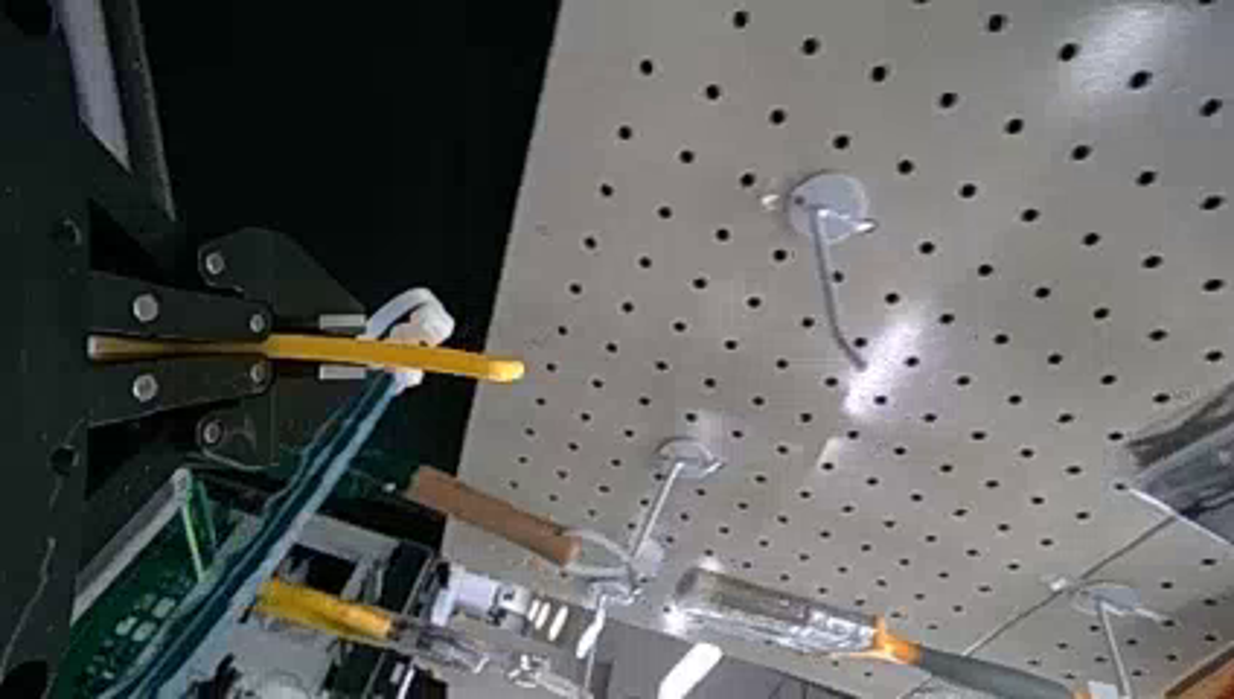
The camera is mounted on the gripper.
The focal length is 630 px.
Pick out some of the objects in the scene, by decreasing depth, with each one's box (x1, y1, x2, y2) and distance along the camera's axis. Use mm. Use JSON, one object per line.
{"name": "metal pegboard hook", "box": [1045, 577, 1164, 699], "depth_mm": 396}
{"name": "metal pegboard hook", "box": [632, 437, 725, 562], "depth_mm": 388}
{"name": "brown handle tool", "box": [405, 466, 582, 568], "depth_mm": 314}
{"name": "metal pegboard hook", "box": [786, 172, 876, 370], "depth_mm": 277}

